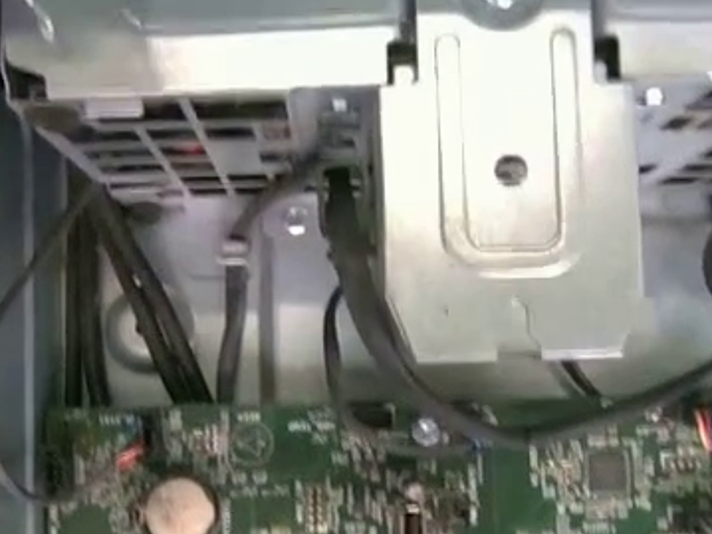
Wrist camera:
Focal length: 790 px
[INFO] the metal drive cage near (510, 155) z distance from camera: 15.3 cm
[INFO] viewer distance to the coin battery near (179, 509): 21.4 cm
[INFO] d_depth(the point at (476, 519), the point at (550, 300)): 7.3 cm
